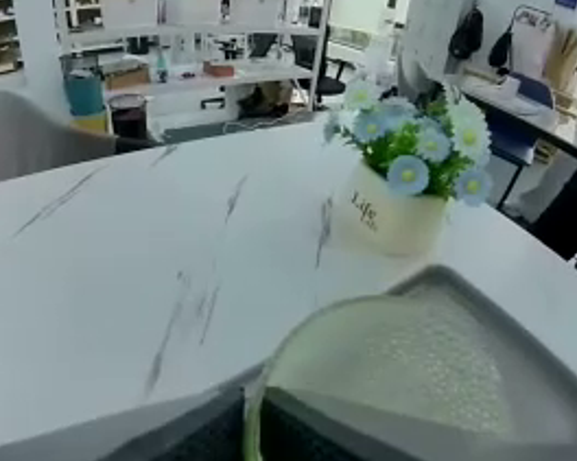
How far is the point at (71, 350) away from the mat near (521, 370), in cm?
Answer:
39.5
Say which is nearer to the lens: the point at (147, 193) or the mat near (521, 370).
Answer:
mat near (521, 370)
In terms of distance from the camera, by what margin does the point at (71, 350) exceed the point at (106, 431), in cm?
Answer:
3.9
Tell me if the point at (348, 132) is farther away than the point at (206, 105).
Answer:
No.
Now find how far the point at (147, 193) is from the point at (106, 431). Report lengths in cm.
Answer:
29.9
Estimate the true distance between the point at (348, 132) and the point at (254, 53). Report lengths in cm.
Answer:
329.8
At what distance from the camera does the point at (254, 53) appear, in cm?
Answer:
316.3
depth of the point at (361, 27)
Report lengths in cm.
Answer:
557.9
